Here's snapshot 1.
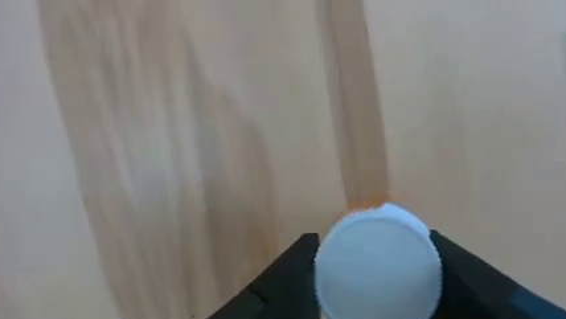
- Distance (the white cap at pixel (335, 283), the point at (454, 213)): 8.1 cm
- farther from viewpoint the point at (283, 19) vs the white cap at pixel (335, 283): the point at (283, 19)
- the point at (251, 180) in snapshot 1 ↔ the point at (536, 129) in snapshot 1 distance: 9.9 cm
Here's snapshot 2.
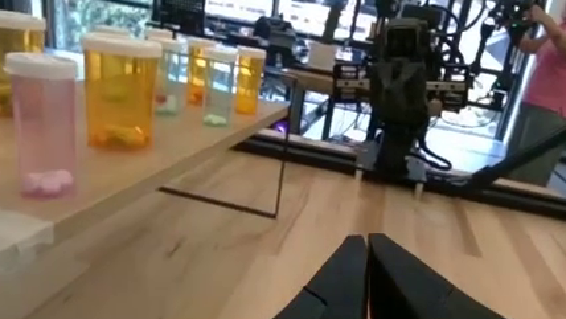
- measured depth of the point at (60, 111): 20.3 cm
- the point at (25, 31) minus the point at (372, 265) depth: 21.3 cm
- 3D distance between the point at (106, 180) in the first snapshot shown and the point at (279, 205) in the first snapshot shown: 5.8 cm
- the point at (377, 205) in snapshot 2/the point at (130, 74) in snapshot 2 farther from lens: the point at (377, 205) in snapshot 2
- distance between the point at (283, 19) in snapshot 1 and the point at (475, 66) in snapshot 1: 6.7 cm
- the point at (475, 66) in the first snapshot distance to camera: 14.2 cm
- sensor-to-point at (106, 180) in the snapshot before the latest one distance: 14.7 cm
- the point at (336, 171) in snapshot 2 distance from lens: 75.9 cm
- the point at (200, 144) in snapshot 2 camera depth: 31.9 cm
